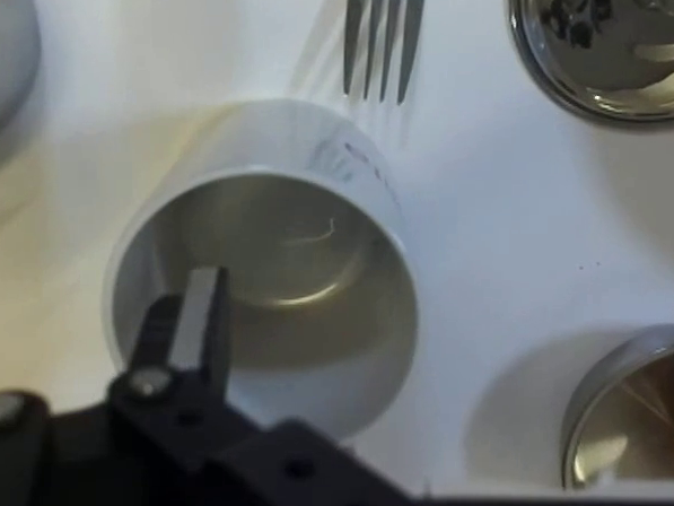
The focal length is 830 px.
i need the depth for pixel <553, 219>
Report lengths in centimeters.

30.1 centimeters

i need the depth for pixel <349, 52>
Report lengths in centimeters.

28.1 centimeters

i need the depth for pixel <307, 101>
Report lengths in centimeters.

28.9 centimeters

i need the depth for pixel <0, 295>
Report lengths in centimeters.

31.4 centimeters

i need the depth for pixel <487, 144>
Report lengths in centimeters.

29.2 centimeters

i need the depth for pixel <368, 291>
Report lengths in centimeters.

28.1 centimeters

